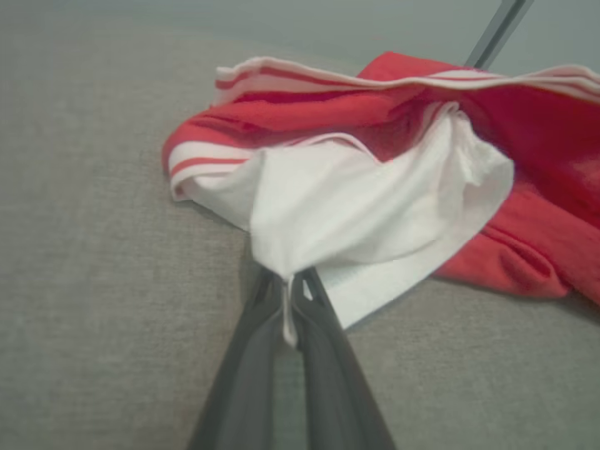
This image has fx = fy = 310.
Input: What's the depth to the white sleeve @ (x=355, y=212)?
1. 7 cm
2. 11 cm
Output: 2
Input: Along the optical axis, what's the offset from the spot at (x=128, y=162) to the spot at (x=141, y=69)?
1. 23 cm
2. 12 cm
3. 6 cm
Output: 3
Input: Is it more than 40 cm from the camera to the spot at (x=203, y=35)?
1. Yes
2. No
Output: 2
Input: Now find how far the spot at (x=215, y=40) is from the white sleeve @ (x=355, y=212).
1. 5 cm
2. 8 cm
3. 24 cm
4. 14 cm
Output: 3
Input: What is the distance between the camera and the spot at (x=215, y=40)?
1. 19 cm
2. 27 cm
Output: 2
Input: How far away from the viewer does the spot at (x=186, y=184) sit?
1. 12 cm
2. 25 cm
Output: 1
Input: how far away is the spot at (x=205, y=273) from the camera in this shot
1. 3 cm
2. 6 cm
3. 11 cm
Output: 3
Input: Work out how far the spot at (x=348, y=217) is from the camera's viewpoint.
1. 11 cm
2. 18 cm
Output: 1
